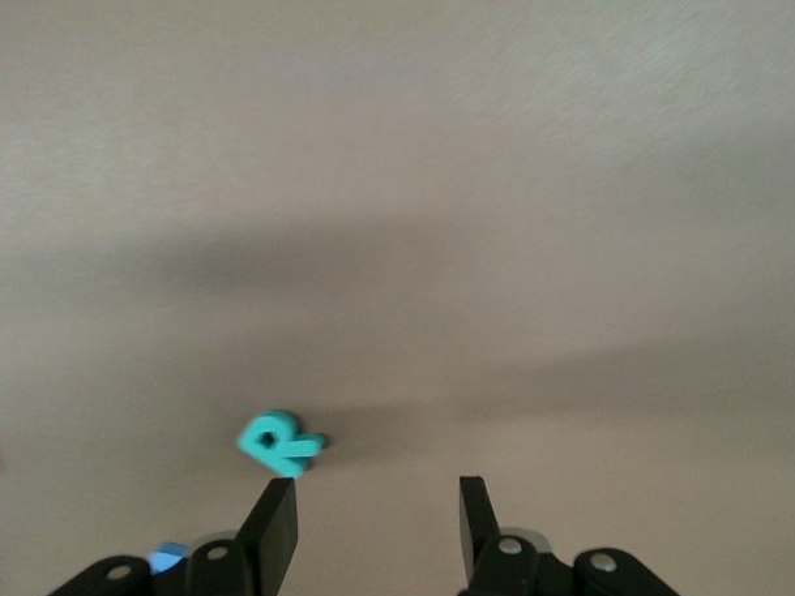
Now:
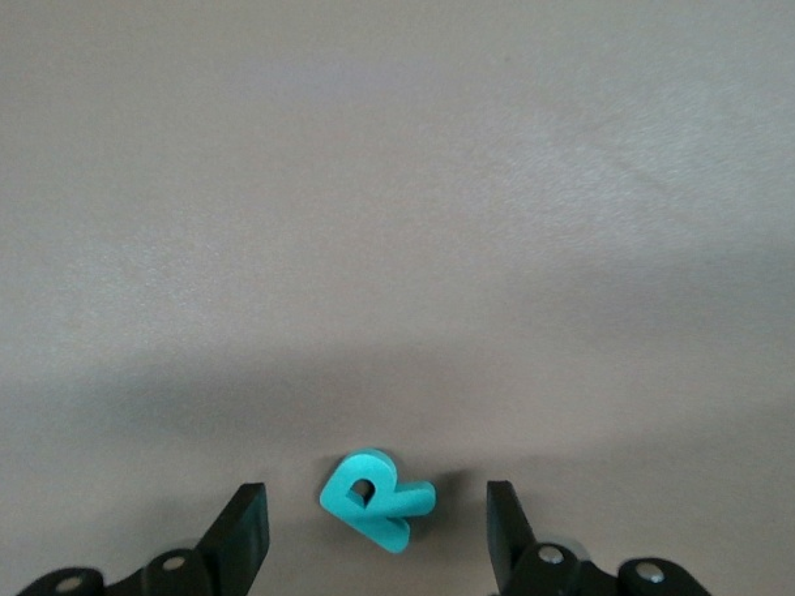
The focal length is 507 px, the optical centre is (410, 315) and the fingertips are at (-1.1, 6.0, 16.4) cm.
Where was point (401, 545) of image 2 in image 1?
[294, 474]
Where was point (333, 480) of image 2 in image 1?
[246, 431]
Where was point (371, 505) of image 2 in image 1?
[273, 448]
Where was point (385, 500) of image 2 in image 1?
[283, 445]
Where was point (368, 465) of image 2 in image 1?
[272, 423]
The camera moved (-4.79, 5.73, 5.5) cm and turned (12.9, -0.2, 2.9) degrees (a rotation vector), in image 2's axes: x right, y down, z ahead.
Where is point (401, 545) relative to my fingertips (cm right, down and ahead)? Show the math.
In image 1: (294, 474)
Lens distortion: small
With the camera's turn undone = (294, 474) rotated by (-12.9, 0.2, -2.9) degrees = (296, 618)
Shift in x = 296 − 401 = -105 px
Pixels from centre = 296 − 410 = -114 px
Depth = (focal length × move right − pixels from centre × move ahead) ÷ shift = (507 × (-4.79) − (-114) × 5.5) ÷ (-105) = (-2428.53 − (-627)) ÷ (-105) = -1801.53 ÷ (-105) = 17.2 cm
Right of the camera = (x − centre x) × depth ÷ focal length = (401 − 410) × 17.2 ÷ 507 = -0.3 cm
Down from the camera = (y − centre y) × depth ÷ focal length = (545 − 315) × 17.2 ÷ 507 = 7.8 cm
From the fingertips = (right, down, depth) − fingertips = (-0.3, 7.8, 17.2) − (-1.1, 6.0, 16.4) = (0.8, 1.8, 0.8) cm
Would the fingertips close on that exact spot? no
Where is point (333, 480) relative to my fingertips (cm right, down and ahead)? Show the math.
In image 1: (246, 431)
Lens distortion: small
With the camera's turn undone = (246, 431) rotated by (-12.9, 0.2, -2.9) degrees = (244, 569)
Shift in x = 244 − 333 = -89 px
Pixels from centre = 244 − 410 = -166 px
Depth = (focal length × move right − pixels from centre × move ahead) ÷ shift = (507 × (-4.79) − (-166) × 5.5) ÷ (-89) = (-2428.53 − (-913)) ÷ (-89) = -1515.53 ÷ (-89) = 17.0 cm
Right of the camera = (x − centre x) × depth ÷ focal length = (333 − 410) × 17.0 ÷ 507 = -2.6 cm
Down from the camera = (y − centre y) × depth ÷ focal length = (480 − 315) × 17.0 ÷ 507 = 5.5 cm
From the fingertips = (right, down, depth) − fingertips = (-2.6, 5.5, 17.0) − (-1.1, 6.0, 16.4) = (-1.5, -0.5, 0.6) cm
Would the fingertips close on that exact spot? maybe
